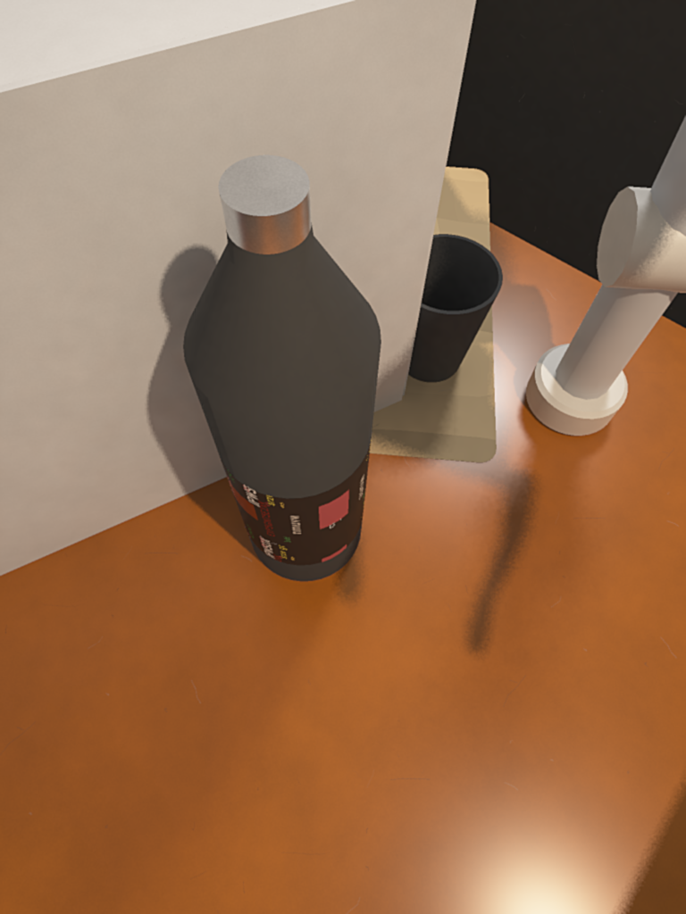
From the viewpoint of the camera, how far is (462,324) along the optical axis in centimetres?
45.3

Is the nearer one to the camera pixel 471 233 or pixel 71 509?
pixel 71 509

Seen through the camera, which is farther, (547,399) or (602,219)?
(602,219)

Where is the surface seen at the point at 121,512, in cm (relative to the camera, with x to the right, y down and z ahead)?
(-17.0, 4.3, 45.9)

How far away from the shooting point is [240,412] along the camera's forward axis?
246mm

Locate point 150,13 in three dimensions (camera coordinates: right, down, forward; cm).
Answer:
(-7.3, -16.7, 22.6)

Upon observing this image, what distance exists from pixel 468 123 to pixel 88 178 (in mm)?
699

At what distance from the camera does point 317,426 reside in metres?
0.255

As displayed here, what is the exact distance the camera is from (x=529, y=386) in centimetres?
52.0

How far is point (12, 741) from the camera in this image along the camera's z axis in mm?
398

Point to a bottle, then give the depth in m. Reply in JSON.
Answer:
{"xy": [286, 373], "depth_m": 0.234}

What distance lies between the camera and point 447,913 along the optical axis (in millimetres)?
358

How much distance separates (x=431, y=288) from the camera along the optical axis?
0.518m

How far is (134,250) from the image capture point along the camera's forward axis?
0.905 ft

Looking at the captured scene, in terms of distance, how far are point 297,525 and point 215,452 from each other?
0.133 m

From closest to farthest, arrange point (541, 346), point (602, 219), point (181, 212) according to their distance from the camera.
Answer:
point (181, 212)
point (541, 346)
point (602, 219)

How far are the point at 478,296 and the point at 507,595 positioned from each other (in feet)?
0.797

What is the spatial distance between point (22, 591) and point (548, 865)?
40.4 centimetres
